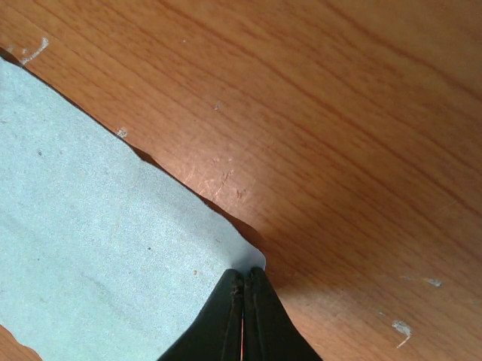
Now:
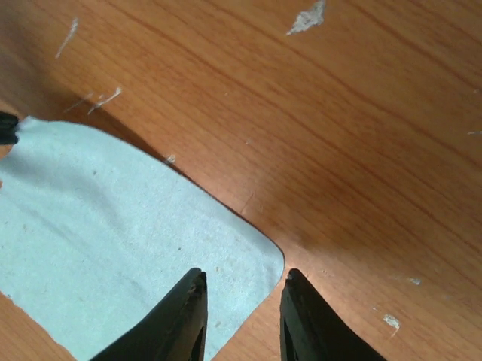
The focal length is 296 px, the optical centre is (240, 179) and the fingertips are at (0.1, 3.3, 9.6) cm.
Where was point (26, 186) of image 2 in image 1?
out of view
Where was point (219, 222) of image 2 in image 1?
[195, 218]
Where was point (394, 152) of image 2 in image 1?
[416, 116]
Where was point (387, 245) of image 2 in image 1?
[401, 239]
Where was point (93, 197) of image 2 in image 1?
[41, 183]
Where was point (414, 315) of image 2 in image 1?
[431, 321]
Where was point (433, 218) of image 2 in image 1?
[464, 204]
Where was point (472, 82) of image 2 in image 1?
out of view
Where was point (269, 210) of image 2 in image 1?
[248, 196]
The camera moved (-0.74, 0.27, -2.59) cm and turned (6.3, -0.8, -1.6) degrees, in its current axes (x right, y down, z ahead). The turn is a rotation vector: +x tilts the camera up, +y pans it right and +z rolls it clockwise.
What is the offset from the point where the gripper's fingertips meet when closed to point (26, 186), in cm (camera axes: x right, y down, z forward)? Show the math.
In image 1: out of view, so can't triangulate
Estimated depth ≈ 14.8 cm
Right of the camera ≈ -10.9 cm
Down from the camera ≈ 0.4 cm
Offset = (right, down, depth) - fingertips = (-10.9, 0.4, 14.8) - (0.1, 3.3, 9.6) = (-11.0, -2.9, 5.2) cm
Between the fingers? no
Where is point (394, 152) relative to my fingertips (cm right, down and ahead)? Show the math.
In image 1: (416, 116)
Lens distortion: small
Without the rotation = (416, 116) rotated by (-6.3, 0.8, 1.6) degrees = (420, 154)
Shift in x = 420 - 394 = 26 px
Pixels from centre = 420 - 240 = 180 px
Depth = (focal length · move right - pixels from centre · move ahead) / shift = (296 · (-0.74) - 180 · (-2.59)) / 26 = (-219.04 - (-466.2)) / 26 = 247.16 / 26 = 9.5 cm
Right of the camera = (x - centre x) · depth / focal length = (394 - 240) · 9.5 / 296 = 4.9 cm
Down from the camera = (y - centre y) · depth / focal length = (152 - 179) · 9.5 / 296 = -0.9 cm
Offset = (right, down, depth) - fingertips = (4.9, -0.9, 9.5) - (0.1, 3.3, 9.6) = (4.8, -4.2, -0.1) cm
Between the fingers? no
